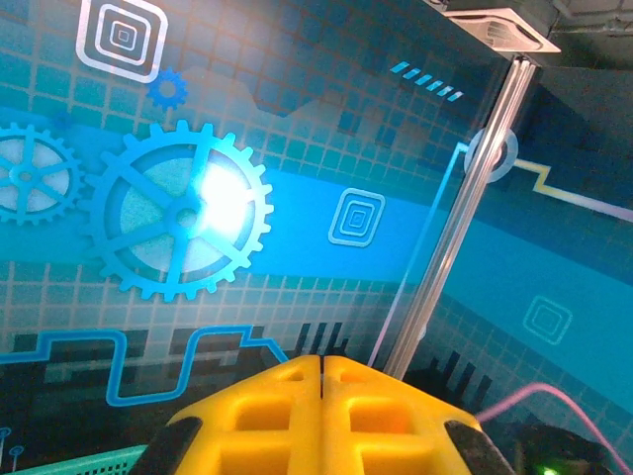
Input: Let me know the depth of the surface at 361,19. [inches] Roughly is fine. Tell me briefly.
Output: About 24 in.
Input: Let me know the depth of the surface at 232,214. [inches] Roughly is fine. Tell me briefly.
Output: About 25 in.
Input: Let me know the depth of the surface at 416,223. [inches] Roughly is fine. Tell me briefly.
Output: About 34 in.
